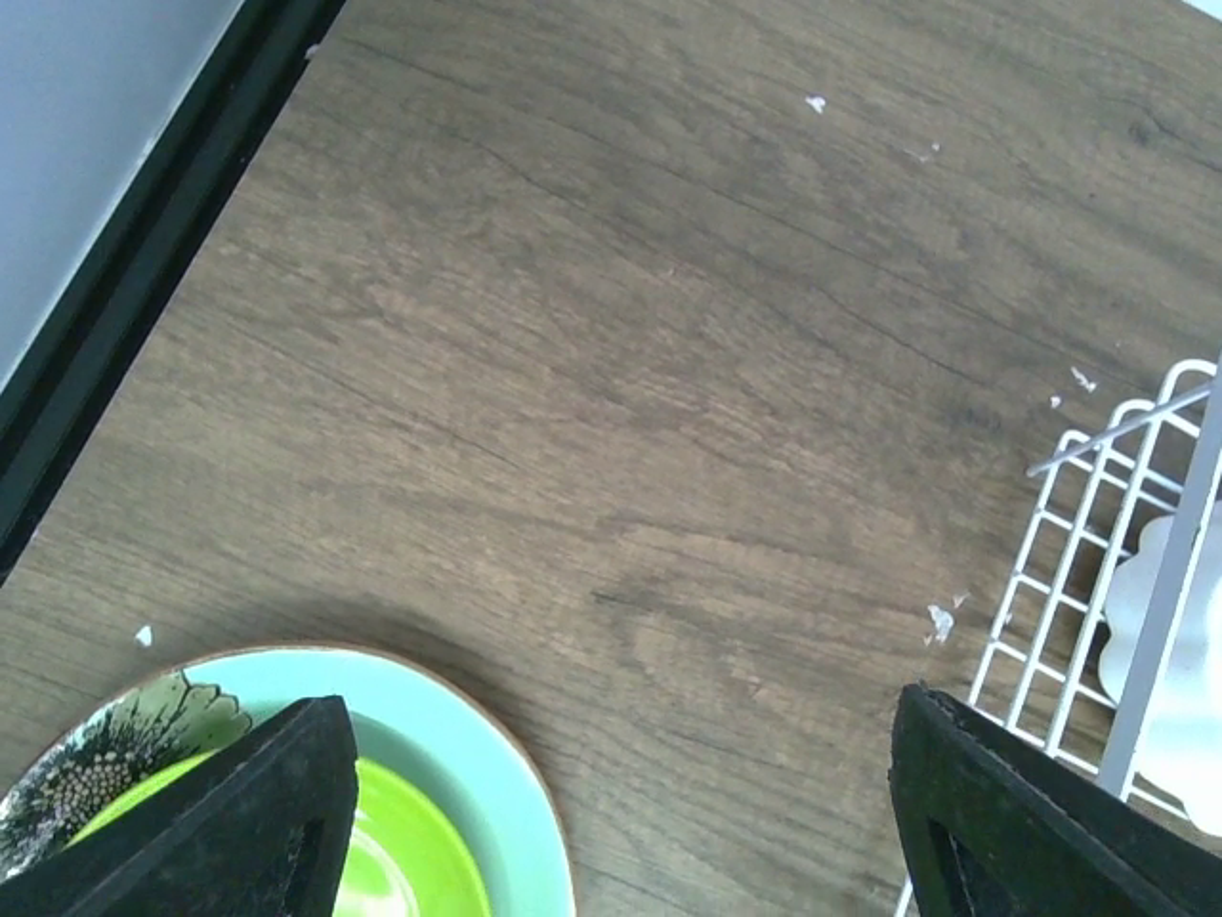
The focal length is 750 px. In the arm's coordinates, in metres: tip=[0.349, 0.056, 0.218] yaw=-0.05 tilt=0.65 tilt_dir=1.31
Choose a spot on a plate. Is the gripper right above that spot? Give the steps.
Plate: pixel (417, 725)
Spot straight below the gripper: (541, 657)
Gap right in the picture ≈ -0.045 m
Gap up in the picture ≈ -0.022 m
Picture right, in the arm's axes = (cos(yaw), sin(yaw)) = (cos(-0.05), sin(-0.05)) = (0.999, -0.050)
Picture up, in the arm's axes = (-sin(yaw), cos(yaw)) = (0.050, 0.999)
Move = gap right × picture right + gap up × picture up = -0.045 × (0.999, -0.050) + (-0.022) × (0.050, 0.999) = (-0.046, -0.020) m
Target = tip + move = (0.349, 0.056) + (-0.046, -0.020) = (0.303, 0.036) m
Length of the move = √((-0.046)² + (-0.020)²) = 0.050 m
Lined up (within 0.02 m)? 0.050 ≥ 0.02, so no
